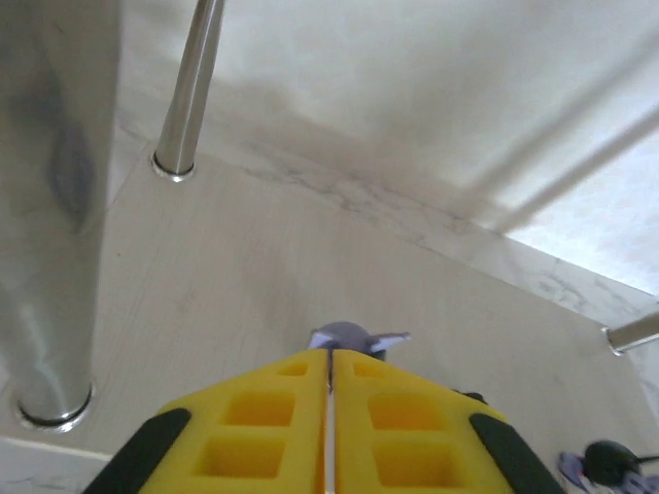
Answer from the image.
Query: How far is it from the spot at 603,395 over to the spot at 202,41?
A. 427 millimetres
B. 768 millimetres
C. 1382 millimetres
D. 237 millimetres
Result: A
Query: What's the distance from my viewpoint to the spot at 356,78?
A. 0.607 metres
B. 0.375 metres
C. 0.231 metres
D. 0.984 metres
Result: B
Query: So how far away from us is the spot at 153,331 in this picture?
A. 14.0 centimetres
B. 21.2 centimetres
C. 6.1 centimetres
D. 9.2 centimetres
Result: B
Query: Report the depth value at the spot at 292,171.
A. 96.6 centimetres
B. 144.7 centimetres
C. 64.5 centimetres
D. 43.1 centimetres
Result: D
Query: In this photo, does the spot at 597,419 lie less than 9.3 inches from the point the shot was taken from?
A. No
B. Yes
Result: A
